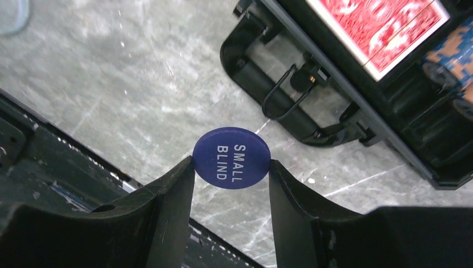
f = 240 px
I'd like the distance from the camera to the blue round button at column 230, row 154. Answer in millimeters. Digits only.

142

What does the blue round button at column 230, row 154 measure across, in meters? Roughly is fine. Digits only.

0.05

